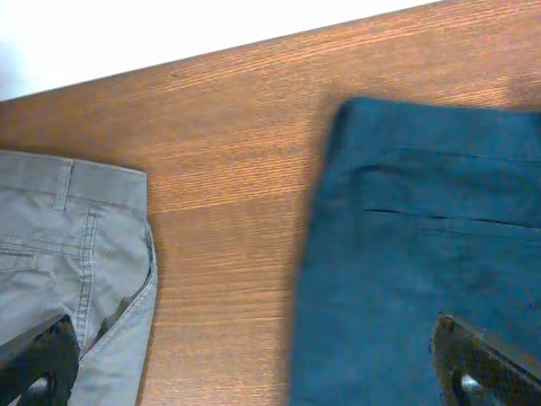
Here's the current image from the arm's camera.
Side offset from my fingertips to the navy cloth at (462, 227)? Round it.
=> That's 16 centimeters right.
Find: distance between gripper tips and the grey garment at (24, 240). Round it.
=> roughly 33 centimeters
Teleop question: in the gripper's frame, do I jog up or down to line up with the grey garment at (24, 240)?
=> Move down.
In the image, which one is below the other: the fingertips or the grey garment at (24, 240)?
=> In the image, the fingertips are below the grey garment at (24, 240).
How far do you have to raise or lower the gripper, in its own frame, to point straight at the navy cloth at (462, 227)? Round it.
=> The gripper should go 7 centimeters down.
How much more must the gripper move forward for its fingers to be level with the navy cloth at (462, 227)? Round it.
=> The navy cloth at (462, 227) is 18 centimeters ahead.
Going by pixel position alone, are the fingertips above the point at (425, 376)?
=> Yes.
